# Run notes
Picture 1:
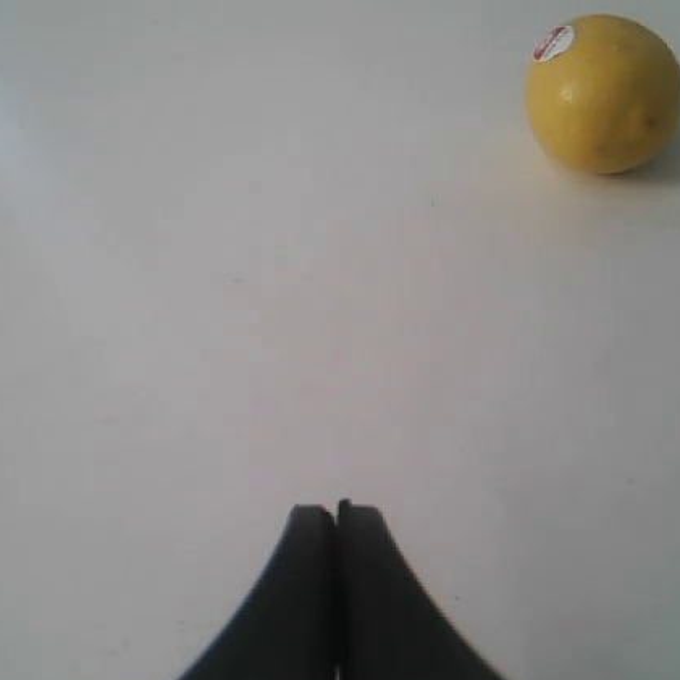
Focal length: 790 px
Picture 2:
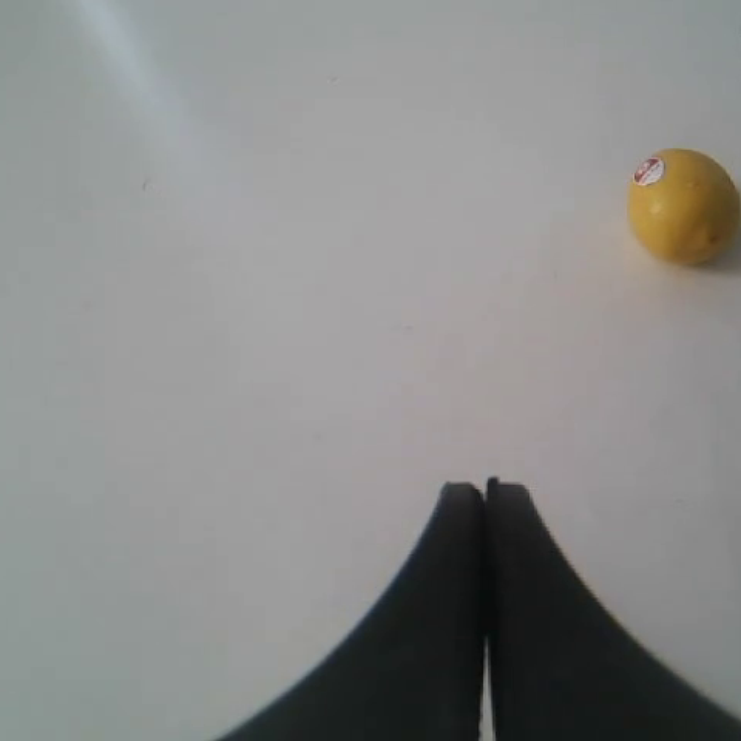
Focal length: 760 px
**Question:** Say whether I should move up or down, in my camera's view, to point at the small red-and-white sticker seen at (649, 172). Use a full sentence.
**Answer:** For the jaws to point directly at the small red-and-white sticker seen at (649, 172), the camera frame direction is up.

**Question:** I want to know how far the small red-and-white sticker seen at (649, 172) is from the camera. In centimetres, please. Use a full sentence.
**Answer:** Seen from the camera, the small red-and-white sticker seen at (649, 172) lies at a depth of 39.8cm.

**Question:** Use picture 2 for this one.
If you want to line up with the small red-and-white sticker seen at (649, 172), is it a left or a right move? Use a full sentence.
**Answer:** Aligning the TCP with the small red-and-white sticker seen at (649, 172) requires a shift to the right.

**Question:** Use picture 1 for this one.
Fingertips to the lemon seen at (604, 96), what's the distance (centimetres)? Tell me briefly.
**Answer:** Distance from the fingertips to the lemon seen at (604, 96): 23.1cm.

